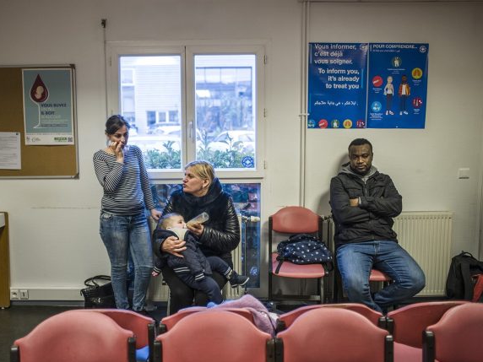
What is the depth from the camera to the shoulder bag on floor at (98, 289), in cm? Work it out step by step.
Edge pixels: (80, 291), (113, 291)
True size parallel to the image plane ≈ 27.4 cm
Size in pixels = 113 − 80 = 33 px
Focal length ≈ 400 px
Distance from the camera = focal length × true size ÷ size in pixels = 400 × 27.4 ÷ 33 = 332.1 cm
